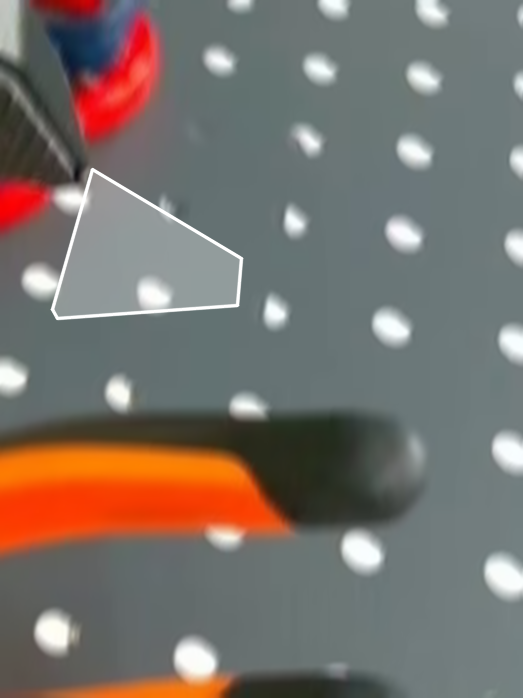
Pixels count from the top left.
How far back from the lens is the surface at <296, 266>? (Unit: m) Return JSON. {"estimate_m": 0.196}
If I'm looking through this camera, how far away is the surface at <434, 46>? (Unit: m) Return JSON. {"estimate_m": 0.234}
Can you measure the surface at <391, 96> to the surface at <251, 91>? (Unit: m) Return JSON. {"estimate_m": 0.031}
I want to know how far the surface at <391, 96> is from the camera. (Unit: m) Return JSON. {"estimate_m": 0.224}
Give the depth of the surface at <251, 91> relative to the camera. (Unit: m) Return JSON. {"estimate_m": 0.224}
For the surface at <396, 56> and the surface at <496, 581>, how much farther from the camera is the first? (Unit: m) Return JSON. {"estimate_m": 0.069}
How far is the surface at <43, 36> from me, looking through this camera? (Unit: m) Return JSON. {"estimate_m": 0.085}
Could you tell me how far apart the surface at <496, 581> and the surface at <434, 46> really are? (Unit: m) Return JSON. {"estimate_m": 0.129}
